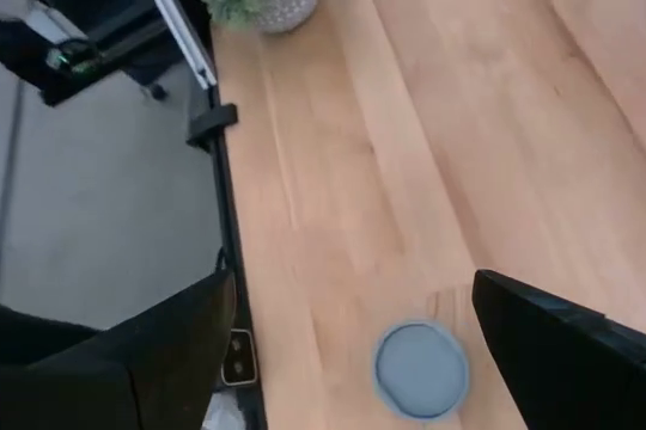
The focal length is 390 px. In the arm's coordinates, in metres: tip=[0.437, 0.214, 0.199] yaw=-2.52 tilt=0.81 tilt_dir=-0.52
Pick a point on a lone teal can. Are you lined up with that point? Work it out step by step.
Lone teal can: at (421, 367)
Going straight down, the gripper lands at: (445, 328)
Offset right in the image: about -0.019 m
Offset up in the image: about -0.025 m
Image right, in the arm's axes = (cos(yaw), sin(yaw)) = (cos(-2.52), sin(-2.52)) = (-0.813, -0.582)
Image up, in the arm's axes = (-sin(yaw), cos(yaw)) = (0.582, -0.813)
Move = offset right * image right + offset up * image up = -0.019 * (-0.813, -0.582) + (-0.025) * (0.582, -0.813) = (0.001, 0.031) m
New position = tip + move = (0.437, 0.214) + (0.001, 0.031) = (0.438, 0.245) m
Distance to move = sqrt(0.001^2 + 0.031^2) = 0.031 m
Lined up (within 0.02 m)? 0.031 >= 0.02, so no
